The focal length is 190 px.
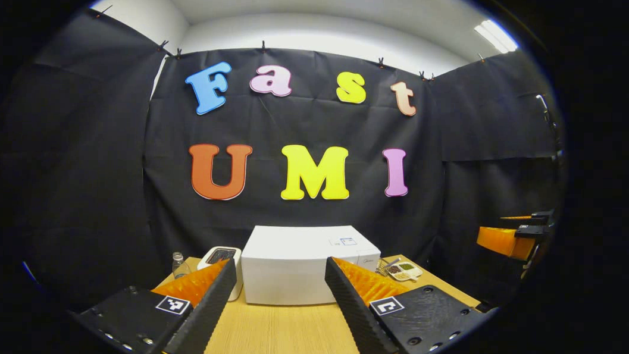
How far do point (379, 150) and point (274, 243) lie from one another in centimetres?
78.6

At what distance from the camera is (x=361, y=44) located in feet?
3.326

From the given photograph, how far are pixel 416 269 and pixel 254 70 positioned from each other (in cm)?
136.7

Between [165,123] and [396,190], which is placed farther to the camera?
[396,190]

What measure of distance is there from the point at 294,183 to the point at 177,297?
84.6cm

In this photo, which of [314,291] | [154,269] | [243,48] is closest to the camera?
[314,291]

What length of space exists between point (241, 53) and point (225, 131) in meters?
0.568

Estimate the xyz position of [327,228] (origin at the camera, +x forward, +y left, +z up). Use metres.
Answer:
(0.702, -0.054, -0.224)

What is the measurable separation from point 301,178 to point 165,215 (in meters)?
0.716

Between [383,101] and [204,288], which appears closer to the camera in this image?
[204,288]

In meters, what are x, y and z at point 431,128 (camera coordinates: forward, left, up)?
(0.990, -0.738, 0.331)

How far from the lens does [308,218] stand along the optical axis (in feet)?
3.009

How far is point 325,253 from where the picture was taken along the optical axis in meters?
0.474

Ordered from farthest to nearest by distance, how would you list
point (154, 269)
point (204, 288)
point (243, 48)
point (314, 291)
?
point (243, 48)
point (154, 269)
point (314, 291)
point (204, 288)

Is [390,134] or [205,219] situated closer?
[205,219]

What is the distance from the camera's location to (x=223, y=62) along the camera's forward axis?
2.572 ft

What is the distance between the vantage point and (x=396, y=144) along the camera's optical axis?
101.1 cm

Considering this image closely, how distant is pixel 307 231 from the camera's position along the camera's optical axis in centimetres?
66.4

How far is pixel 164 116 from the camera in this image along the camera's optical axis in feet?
2.187

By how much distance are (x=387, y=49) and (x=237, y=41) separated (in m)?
1.055

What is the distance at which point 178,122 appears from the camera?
71.3 centimetres

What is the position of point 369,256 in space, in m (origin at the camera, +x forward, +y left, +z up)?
(0.475, -0.162, -0.249)

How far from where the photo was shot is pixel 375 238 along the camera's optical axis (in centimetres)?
99.9
